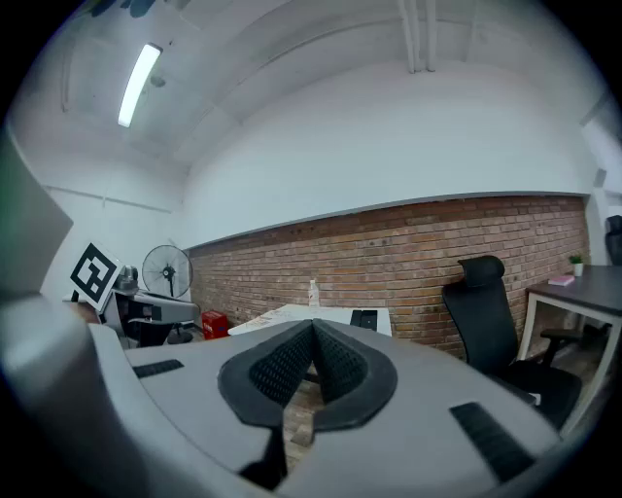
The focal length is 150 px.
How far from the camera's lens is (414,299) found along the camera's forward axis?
825 millimetres

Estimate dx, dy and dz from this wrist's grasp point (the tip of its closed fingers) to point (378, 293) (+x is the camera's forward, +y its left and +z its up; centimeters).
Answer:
(82.7, -46.2, -25.5)

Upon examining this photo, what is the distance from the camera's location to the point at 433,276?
782 mm

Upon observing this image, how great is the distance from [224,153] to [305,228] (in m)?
1.844

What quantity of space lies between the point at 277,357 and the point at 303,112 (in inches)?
71.40

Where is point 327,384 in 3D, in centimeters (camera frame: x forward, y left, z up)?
(7.9, -1.0, -9.3)

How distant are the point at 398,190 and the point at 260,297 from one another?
147.9cm

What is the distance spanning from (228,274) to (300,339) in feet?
6.234

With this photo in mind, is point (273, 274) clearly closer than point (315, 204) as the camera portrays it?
No

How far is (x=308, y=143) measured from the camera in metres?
1.113

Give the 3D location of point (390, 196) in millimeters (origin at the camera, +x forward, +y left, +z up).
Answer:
(818, -482, 316)

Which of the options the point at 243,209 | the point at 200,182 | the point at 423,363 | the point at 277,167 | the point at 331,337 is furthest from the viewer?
the point at 200,182

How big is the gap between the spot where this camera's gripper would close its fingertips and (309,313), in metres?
0.959

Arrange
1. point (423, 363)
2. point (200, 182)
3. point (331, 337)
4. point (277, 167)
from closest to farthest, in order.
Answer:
1. point (423, 363)
2. point (331, 337)
3. point (277, 167)
4. point (200, 182)

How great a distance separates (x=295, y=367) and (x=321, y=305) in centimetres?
109.7

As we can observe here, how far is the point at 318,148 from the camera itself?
106.6cm

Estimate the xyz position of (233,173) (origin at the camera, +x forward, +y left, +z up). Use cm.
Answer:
(155.8, 95.4, 91.1)

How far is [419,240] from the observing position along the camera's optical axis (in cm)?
84.2

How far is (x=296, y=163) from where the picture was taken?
3.759ft

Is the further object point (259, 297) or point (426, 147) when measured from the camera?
point (259, 297)

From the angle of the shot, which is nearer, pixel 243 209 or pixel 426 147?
pixel 426 147

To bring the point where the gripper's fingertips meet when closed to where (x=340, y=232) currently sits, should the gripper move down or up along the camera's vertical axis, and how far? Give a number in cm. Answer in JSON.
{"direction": "up", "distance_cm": 16.8}

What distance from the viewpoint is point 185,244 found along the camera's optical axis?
6.955 ft

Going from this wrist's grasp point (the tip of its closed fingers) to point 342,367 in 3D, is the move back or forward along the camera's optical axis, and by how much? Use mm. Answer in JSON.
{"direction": "back", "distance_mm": 36}

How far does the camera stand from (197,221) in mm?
1913

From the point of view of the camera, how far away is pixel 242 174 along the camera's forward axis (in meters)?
1.472

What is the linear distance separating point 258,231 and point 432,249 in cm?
143.5
